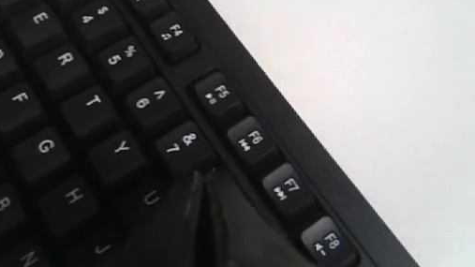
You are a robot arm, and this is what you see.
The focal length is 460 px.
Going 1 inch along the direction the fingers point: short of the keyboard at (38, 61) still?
yes

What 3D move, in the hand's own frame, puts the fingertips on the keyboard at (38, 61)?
2.1 inches left, 1.2 inches up, 2.0 inches forward

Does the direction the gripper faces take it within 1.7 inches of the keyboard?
no

